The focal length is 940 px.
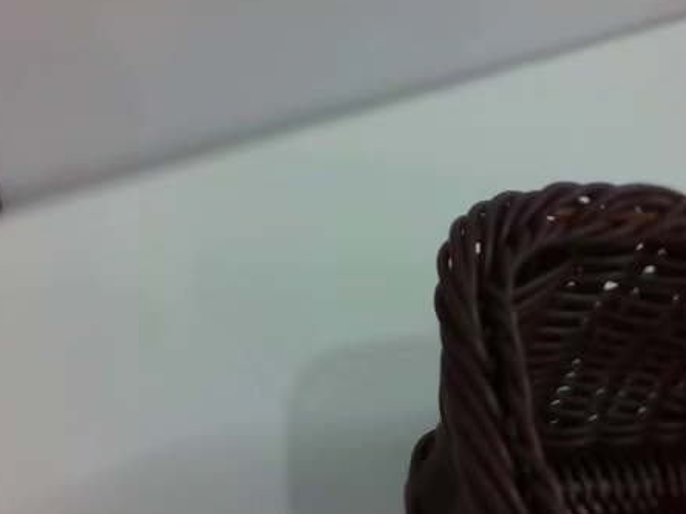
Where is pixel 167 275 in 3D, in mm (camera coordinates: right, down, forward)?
(-77, 8, 414)

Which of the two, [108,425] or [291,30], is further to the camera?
[291,30]

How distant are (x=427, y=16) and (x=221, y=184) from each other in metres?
0.139

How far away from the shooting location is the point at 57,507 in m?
0.349

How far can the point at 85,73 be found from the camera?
0.420m

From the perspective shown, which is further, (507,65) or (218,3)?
(507,65)

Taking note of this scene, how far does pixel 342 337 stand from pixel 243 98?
14.0 cm

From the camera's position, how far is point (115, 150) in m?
0.455

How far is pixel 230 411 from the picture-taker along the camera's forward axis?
1.232 ft

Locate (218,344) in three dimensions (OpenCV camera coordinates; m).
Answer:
(-0.052, 0.037, 0.393)

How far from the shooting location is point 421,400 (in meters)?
0.383

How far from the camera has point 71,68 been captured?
1.356 feet

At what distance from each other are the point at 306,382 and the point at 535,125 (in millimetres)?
187

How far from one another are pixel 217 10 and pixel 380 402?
189mm

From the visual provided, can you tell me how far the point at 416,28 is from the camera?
48.7cm

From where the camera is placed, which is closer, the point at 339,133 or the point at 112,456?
the point at 112,456

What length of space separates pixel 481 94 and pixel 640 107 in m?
0.081

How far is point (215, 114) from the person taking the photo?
0.465 m

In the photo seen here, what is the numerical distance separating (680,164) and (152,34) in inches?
10.22

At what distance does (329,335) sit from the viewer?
398mm

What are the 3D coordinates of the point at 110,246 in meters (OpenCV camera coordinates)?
(-0.104, -0.005, 0.422)
